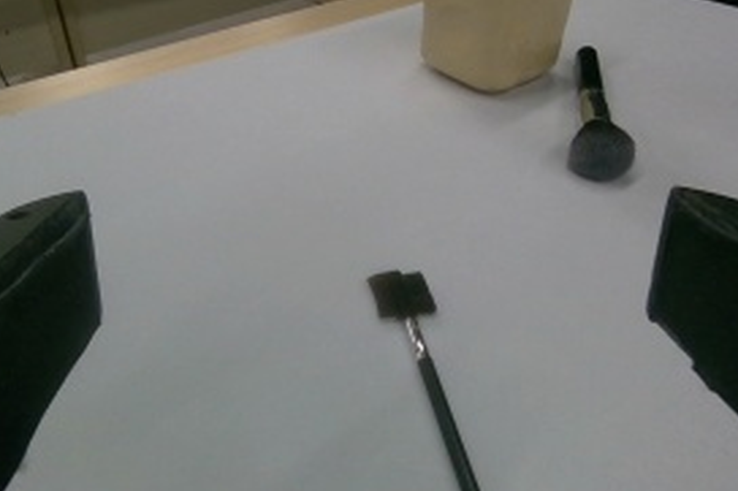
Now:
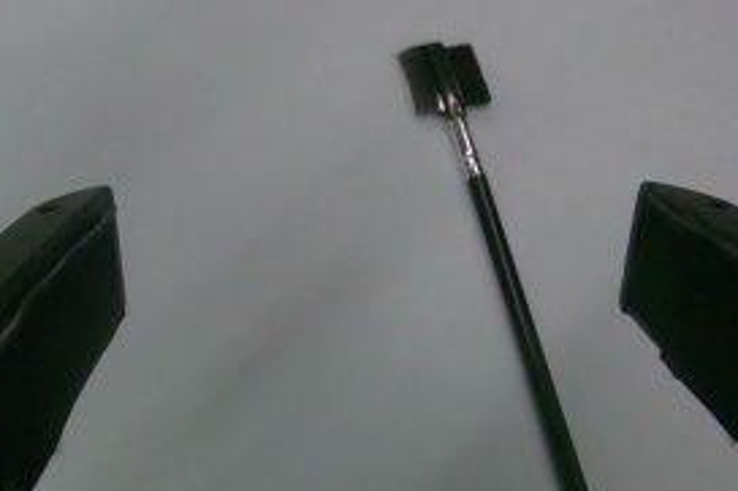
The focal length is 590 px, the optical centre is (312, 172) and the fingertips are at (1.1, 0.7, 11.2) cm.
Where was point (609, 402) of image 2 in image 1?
out of view
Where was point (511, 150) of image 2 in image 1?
[454, 347]
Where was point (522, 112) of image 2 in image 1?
[463, 323]
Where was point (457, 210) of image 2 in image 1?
[408, 386]
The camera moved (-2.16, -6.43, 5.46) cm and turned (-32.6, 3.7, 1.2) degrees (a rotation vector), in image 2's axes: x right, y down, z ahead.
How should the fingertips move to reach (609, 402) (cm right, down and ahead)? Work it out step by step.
In image 1: out of view, so can't triangulate
Depth ≈ 15.7 cm
Right of the camera = (x - centre x) * depth / focal length = (609 - 312) * 15.7 / 590 = 7.9 cm
Down from the camera = (y - centre y) * depth / focal length = (402 - 172) * 15.7 / 590 = 6.1 cm
From the fingertips = (right, down, depth) - fingertips = (7.9, 6.1, 15.7) - (1.1, 0.7, 11.2) = (6.8, 5.4, 4.5) cm
Between the fingers? no
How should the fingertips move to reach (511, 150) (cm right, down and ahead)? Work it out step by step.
In image 1: (454, 347)
Lens distortion: small
Without the rotation = (454, 347) rotated by (32.6, -3.7, -1.2) degrees = (413, -1)
Shift in y = -1 - 150 = -151 px
Pixels from centre = -1 - 172 = -173 px
Depth = (focal length * move down - pixels from centre * move ahead) / shift = (590 * (-6.43) - (-173) * 5.46) / (-151) = (-3793.7 - (-944.58)) / (-151) = -2849.12 / (-151) = 18.9 cm
Right of the camera = (x - centre x) * depth / focal length = (511 - 312) * 18.9 / 590 = 6.4 cm
Down from the camera = (y - centre y) * depth / focal length = (150 - 172) * 18.9 / 590 = -0.7 cm
From the fingertips = (right, down, depth) - fingertips = (6.4, -0.7, 18.9) - (1.1, 0.7, 11.2) = (5.3, -1.4, 7.7) cm
Between the fingers? no
